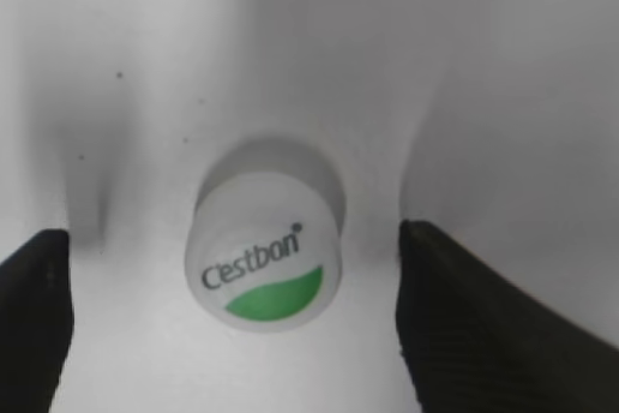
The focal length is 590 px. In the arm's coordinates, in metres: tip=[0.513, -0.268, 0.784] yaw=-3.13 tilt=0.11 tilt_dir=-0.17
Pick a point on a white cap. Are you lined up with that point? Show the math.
White cap: pixel (268, 250)
Going straight down, the gripper lands at: (234, 273)
Error right in the picture ≈ 0.007 m
Error up in the picture ≈ 0.008 m
Picture right, in the arm's axes = (cos(yaw), sin(yaw)) = (cos(-3.13), sin(-3.13)) = (-1.000, -0.012)
Picture up, in the arm's axes = (-sin(yaw), cos(yaw)) = (0.012, -1.000)
Move = error right · picture right + error up · picture up = 0.007 · (-1.000, -0.012) + 0.008 · (0.012, -1.000) = (-0.007, -0.008) m
Target = tip + move = (0.513, -0.268) + (-0.007, -0.008) = (0.506, -0.276) m
Distance to move = √((-0.007)² + (-0.008)²) = 0.011 m
Lined up (within 0.02 m)? 0.011 < 0.02, so yes
